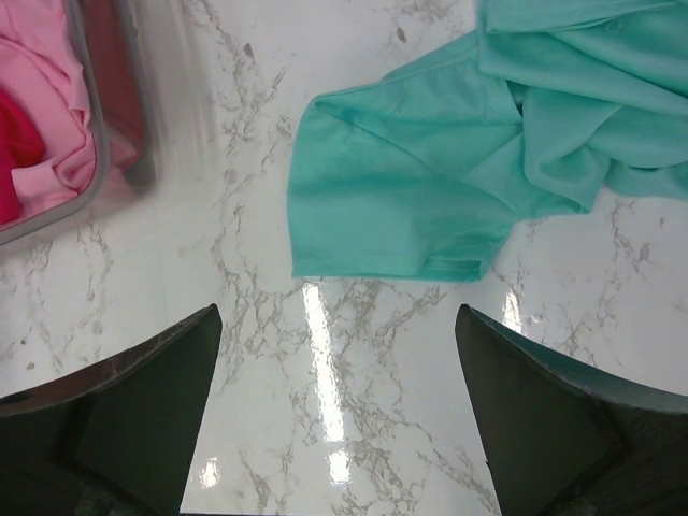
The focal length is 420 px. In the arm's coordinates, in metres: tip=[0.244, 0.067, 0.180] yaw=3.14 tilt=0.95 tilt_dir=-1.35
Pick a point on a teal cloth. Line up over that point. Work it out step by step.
Teal cloth: at (555, 102)
Going straight down, the gripper lands at: (406, 298)
Error right in the image ≈ 0.099 m
Error up in the image ≈ 0.122 m
Image right, in the arm's axes = (cos(yaw), sin(yaw)) = (cos(3.14), sin(3.14)) = (-1.000, 0.002)
Image up, in the arm's axes = (-sin(yaw), cos(yaw)) = (-0.002, -1.000)
Move = error right × image right + error up × image up = 0.099 × (-1.000, 0.002) + 0.122 × (-0.002, -1.000) = (-0.099, -0.122) m
New position = tip + move = (0.244, 0.067) + (-0.099, -0.122) = (0.145, -0.055) m
Distance to move = √((-0.099)² + (-0.122)²) = 0.157 m
Lined up before the move (within 0.02 m)? 0.157 ≥ 0.02, so no
